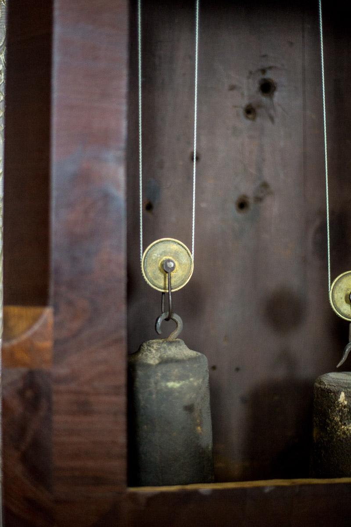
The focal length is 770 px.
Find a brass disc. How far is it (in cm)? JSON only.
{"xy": [158, 259], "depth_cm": 74.6}
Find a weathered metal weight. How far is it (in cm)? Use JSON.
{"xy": [169, 414], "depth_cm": 71.6}
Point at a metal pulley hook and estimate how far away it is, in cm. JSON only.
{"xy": [170, 312], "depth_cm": 75.6}
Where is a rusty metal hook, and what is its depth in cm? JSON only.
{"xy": [168, 270], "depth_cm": 74.0}
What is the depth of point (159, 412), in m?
0.71
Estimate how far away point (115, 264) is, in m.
0.65
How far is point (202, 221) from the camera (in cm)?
87.6
